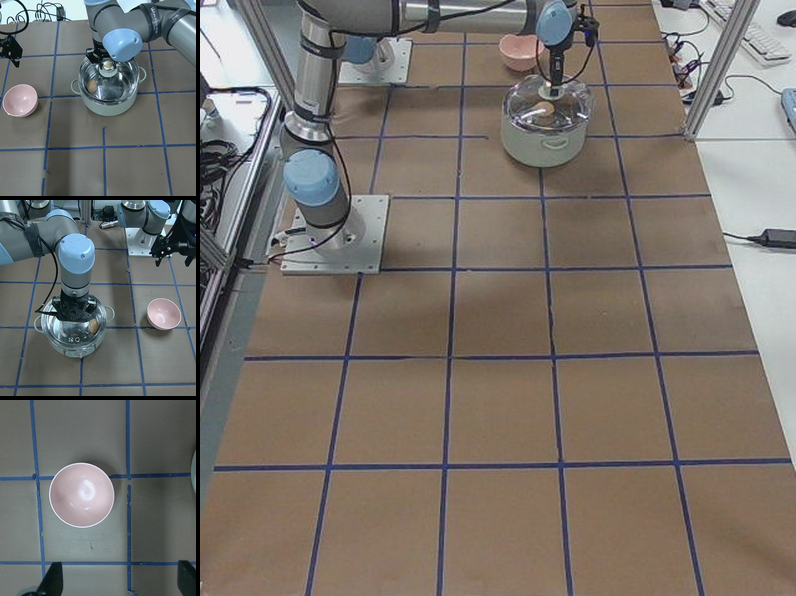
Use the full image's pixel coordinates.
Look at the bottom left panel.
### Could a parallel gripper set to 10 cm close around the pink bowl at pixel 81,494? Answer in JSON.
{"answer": false}

